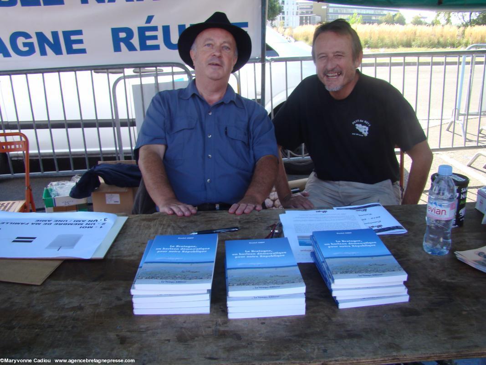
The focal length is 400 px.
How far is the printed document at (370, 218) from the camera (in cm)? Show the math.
Edge pixels: (334, 208), (406, 231)
Actual size: about 32.5 cm
Size in the image = sqrt((406 - 334)^2 + (231 - 208)^2) = 76 px
Distance from the camera = focal length * actual size / size in the image = 400 * 32.5 / 76 = 171.1 cm
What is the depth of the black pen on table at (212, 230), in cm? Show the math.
Edge pixels: (189, 234), (240, 228)
Actual size: about 20.8 cm
Size in the image = sqrt((240 - 189)^2 + (234 - 228)^2) = 51 px
Distance from the camera = focal length * actual size / size in the image = 400 * 20.8 / 51 = 163.1 cm
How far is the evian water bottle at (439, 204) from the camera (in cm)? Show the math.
Edge pixels: (446, 164), (434, 255)
Actual size: about 33.9 cm
Size in the image = sqrt((446 - 434)^2 + (255 - 164)^2) = 92 px
Distance from the camera = focal length * actual size / size in the image = 400 * 33.9 / 92 = 147.4 cm
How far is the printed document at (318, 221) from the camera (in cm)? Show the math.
Edge pixels: (282, 227), (364, 227)
Actual size: about 33.5 cm
Size in the image = 364 - 282 = 82 px
Distance from the camera = focal length * actual size / size in the image = 400 * 33.5 / 82 = 163.4 cm
